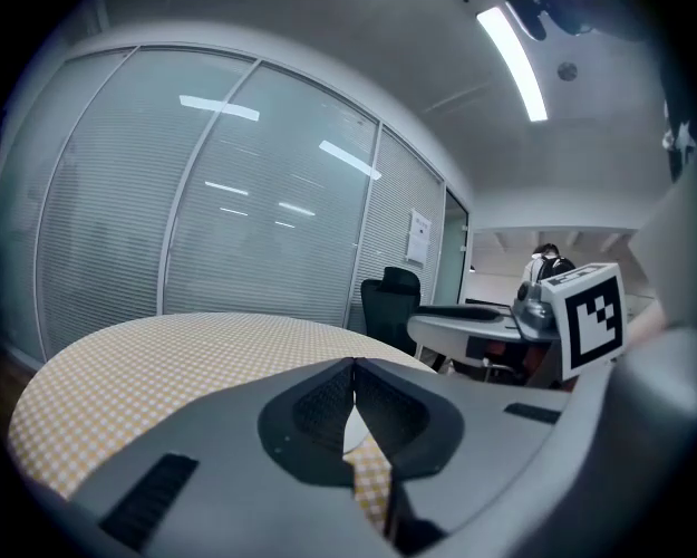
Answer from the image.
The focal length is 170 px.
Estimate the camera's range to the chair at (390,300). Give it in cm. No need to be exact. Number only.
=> 109
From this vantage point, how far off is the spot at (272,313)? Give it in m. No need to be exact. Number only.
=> 0.87
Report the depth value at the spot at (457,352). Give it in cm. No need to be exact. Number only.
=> 12
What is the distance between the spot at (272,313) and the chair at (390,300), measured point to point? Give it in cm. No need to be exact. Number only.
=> 73
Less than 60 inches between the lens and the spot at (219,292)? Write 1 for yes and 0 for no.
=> 1
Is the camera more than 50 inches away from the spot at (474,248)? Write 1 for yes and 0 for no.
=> 1
